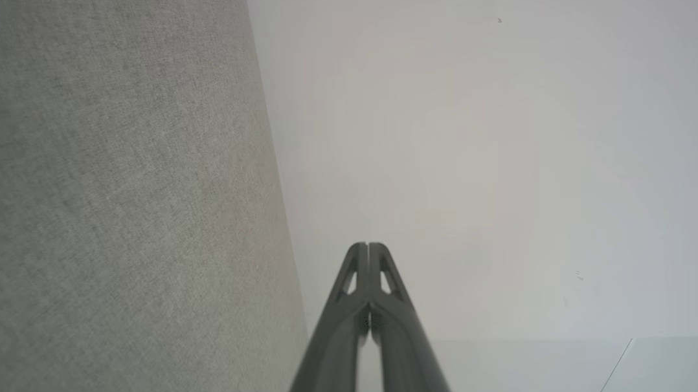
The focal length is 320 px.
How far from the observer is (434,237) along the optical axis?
642mm

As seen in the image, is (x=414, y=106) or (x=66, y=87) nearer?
(x=66, y=87)

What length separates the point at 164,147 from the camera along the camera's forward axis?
8.11 inches

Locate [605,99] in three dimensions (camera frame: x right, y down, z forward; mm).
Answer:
(392, -149, 450)

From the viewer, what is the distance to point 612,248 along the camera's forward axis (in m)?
0.571

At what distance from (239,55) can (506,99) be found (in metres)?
0.388

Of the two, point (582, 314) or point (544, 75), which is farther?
point (582, 314)

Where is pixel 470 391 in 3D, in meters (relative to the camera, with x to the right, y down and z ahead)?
(0.345, 0.559, 0.867)

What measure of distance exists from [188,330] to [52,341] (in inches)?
3.61

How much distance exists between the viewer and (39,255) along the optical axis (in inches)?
5.25

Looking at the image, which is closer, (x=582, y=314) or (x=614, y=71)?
(x=614, y=71)

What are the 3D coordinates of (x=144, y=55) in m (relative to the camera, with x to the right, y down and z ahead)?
(-0.119, -0.082, 0.192)

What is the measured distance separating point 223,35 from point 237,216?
16.3 centimetres

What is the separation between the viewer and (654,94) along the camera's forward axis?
17.05 inches

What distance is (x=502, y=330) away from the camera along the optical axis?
0.730 meters

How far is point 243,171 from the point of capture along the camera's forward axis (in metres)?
0.312

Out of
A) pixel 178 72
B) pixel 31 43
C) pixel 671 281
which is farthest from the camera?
pixel 671 281

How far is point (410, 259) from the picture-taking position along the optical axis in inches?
26.83

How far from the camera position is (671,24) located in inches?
15.81

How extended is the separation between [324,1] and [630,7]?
441 mm

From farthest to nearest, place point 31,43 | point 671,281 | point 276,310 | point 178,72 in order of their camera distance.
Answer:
point 671,281 > point 276,310 > point 178,72 > point 31,43

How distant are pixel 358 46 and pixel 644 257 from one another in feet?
2.200

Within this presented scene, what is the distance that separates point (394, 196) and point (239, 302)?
38.6 centimetres
